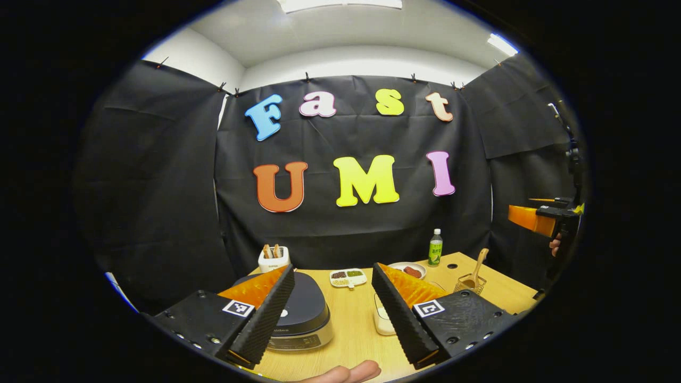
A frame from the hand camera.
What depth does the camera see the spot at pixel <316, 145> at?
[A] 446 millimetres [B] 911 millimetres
[B]
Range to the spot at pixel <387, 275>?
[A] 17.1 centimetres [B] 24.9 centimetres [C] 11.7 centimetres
[C]
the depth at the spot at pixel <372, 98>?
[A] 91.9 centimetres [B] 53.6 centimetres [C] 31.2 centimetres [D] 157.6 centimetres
[A]
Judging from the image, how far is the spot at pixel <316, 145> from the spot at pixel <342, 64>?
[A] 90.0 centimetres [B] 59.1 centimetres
[A]
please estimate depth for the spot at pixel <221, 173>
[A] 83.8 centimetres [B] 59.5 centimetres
[A]
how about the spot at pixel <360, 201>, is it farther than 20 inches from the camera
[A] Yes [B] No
[A]
